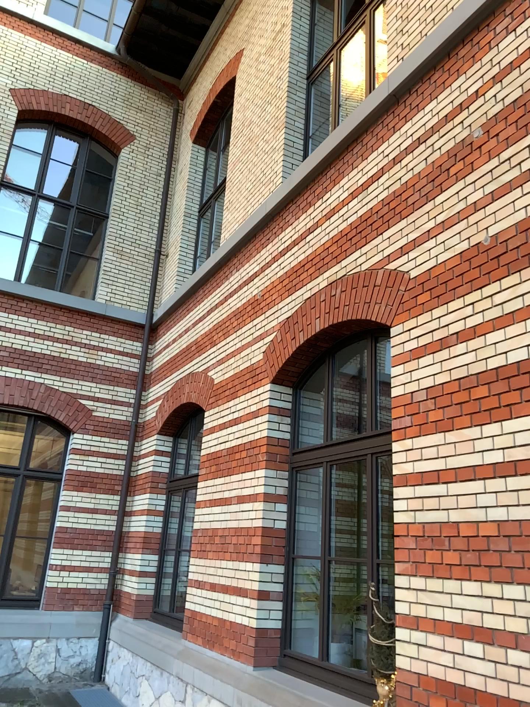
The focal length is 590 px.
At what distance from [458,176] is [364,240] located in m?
1.01

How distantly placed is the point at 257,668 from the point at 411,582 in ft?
6.99

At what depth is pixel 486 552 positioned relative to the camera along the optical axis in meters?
2.91

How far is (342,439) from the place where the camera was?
459cm

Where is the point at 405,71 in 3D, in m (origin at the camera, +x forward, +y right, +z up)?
(4.34, 1.05, 2.03)

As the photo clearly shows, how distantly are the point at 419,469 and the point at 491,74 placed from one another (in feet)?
8.00

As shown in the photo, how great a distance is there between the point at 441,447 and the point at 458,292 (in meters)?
0.91

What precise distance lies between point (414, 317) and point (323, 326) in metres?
1.13

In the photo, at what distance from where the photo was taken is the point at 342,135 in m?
4.81

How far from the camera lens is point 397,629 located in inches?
130

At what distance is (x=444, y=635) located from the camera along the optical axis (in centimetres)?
300

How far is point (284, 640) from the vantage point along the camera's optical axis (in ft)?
15.1

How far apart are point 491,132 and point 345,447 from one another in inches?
95.6

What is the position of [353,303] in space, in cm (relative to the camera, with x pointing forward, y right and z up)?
(448, 68, 32)

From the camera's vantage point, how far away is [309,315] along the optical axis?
4.92m

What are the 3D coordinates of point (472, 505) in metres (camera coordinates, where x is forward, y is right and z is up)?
(3.05, 1.08, -0.83)

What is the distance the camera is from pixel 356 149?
4.89 metres

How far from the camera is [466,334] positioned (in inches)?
131
